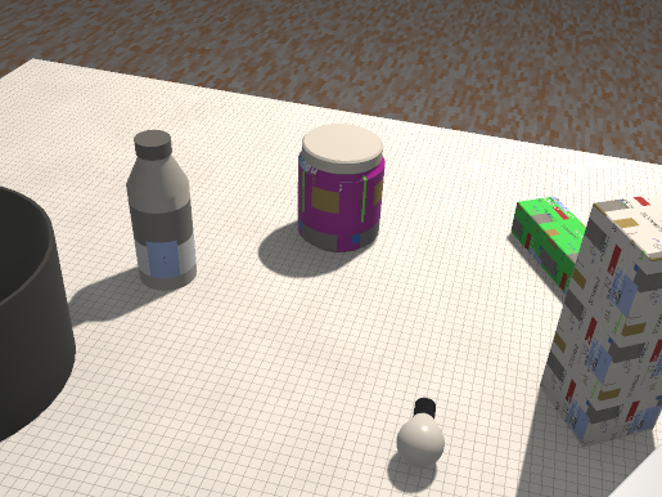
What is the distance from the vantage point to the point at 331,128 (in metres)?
0.751

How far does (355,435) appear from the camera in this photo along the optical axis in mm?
573

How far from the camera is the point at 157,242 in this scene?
672 millimetres

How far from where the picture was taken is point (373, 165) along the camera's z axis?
71.5cm

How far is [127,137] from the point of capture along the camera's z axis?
937 millimetres

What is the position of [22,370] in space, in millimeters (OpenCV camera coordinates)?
(-219, 86, 547)

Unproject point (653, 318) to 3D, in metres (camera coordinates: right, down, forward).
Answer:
(0.219, 0.047, 0.498)

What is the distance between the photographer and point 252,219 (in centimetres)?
80.4

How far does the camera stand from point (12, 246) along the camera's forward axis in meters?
0.655

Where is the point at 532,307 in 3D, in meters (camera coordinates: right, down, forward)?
(0.192, 0.055, 0.704)

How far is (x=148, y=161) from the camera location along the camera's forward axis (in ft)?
2.099

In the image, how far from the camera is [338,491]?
1.746 ft
